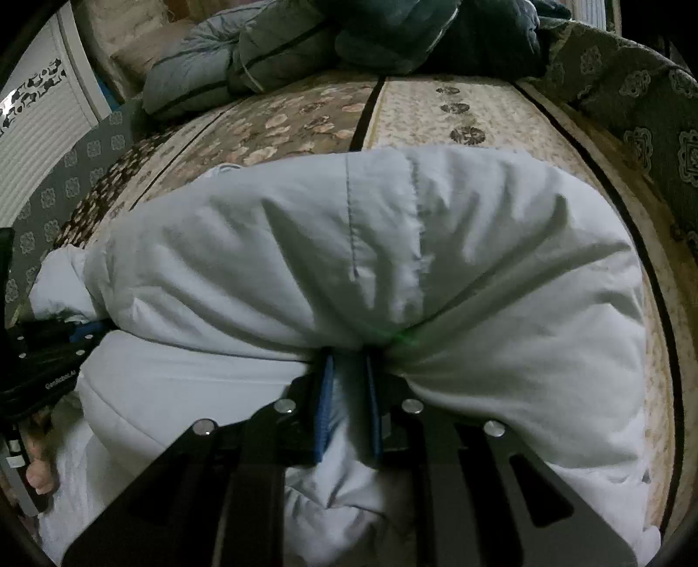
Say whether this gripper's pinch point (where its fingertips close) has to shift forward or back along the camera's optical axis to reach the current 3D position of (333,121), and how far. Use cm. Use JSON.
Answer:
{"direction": "forward", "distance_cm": 20.7}

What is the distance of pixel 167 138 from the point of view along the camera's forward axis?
1.923ft

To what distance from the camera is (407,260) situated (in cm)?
8.7

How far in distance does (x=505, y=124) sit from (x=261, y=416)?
0.41 m

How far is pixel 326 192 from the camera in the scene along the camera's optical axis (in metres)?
0.09

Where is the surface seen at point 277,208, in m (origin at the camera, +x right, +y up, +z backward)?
(-0.024, 0.027, -0.087)

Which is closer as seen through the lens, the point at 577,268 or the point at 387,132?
the point at 577,268

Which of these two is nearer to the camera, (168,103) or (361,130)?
(361,130)

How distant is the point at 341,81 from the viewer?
47.3 centimetres

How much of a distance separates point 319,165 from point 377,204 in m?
0.03

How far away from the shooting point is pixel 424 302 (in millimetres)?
93

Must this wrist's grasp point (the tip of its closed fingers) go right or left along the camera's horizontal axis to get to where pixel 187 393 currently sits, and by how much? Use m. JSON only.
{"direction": "left", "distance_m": 0.072}

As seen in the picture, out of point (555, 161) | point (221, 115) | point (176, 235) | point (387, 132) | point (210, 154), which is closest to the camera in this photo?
point (176, 235)

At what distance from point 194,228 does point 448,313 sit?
10.2 centimetres

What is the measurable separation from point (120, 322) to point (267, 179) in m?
0.11

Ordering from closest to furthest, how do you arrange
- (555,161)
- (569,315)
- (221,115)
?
(569,315) → (555,161) → (221,115)

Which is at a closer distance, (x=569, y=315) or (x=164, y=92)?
(x=569, y=315)

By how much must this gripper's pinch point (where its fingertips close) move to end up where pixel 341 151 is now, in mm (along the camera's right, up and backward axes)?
(-9, 192, -150)

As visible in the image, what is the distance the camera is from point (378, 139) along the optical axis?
0.29 metres

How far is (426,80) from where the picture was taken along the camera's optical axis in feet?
1.39

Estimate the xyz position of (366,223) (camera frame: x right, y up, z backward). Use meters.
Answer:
(0.006, 0.021, -0.085)

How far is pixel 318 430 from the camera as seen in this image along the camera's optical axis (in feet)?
0.22

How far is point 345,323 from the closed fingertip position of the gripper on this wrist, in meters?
0.03

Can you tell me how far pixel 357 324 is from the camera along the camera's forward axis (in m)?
0.10

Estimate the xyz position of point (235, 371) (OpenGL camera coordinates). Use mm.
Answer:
(-48, -36, -104)
